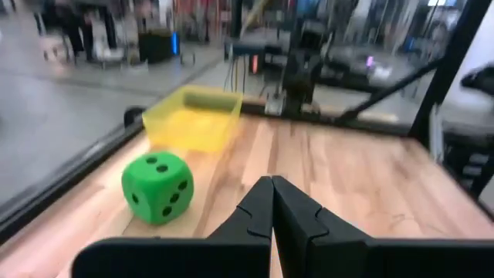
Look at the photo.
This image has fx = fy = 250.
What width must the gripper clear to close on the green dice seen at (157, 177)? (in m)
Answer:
0.100 metres
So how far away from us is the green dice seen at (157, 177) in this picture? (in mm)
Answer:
342 millimetres
